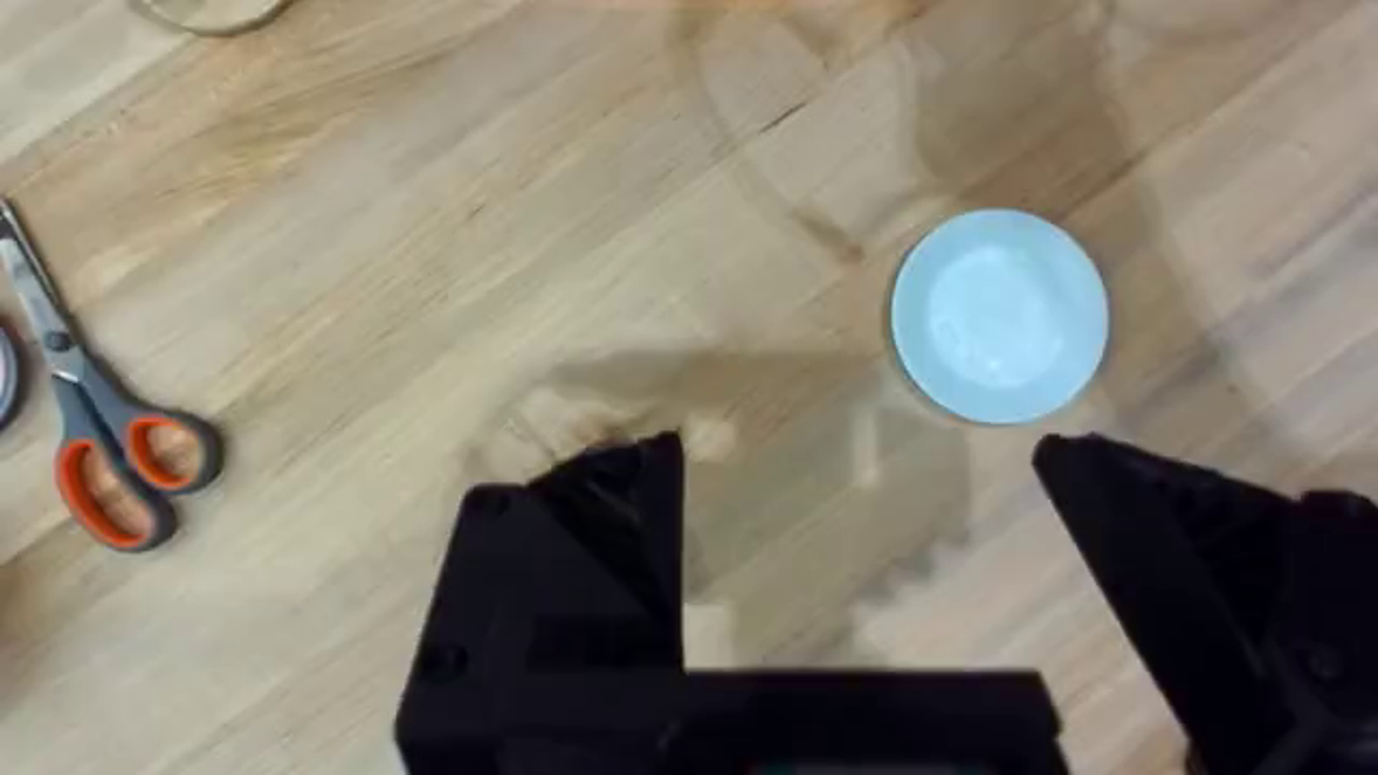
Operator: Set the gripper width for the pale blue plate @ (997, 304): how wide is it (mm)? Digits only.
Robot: 113
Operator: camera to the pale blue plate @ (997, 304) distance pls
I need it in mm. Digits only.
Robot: 419
